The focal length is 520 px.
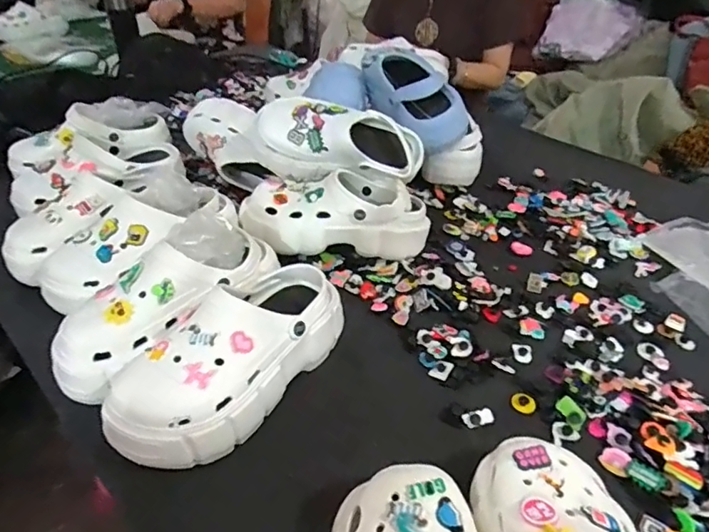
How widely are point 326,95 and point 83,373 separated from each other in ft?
1.798

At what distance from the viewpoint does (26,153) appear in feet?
2.715

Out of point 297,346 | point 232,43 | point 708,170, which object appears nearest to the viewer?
point 297,346

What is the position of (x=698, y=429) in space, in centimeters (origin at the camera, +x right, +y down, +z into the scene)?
(34.0, 16.2, 51.2)

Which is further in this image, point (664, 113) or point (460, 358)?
point (664, 113)

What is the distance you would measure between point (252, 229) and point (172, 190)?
118 millimetres

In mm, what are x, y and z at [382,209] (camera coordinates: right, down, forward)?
(38, -76, 694)

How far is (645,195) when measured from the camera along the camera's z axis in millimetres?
1412

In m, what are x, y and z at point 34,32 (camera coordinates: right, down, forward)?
(-1.209, -0.883, 1.961)

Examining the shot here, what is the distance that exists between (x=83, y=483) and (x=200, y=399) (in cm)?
105.0

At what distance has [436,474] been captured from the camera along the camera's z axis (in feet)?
1.341

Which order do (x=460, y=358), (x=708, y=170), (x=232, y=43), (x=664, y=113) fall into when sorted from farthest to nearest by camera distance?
(x=232, y=43) > (x=664, y=113) > (x=708, y=170) > (x=460, y=358)

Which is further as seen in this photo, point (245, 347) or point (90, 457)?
point (90, 457)

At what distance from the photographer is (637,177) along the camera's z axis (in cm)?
141.1

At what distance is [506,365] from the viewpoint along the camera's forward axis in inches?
23.12

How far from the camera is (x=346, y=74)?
0.856 metres

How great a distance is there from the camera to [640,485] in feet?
1.538

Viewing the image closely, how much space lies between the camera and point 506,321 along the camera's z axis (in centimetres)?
64.6

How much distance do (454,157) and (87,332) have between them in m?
0.615

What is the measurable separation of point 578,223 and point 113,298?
0.666 m

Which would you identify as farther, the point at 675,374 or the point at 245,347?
the point at 675,374

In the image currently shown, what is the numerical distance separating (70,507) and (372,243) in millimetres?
1090

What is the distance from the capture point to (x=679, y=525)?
436mm
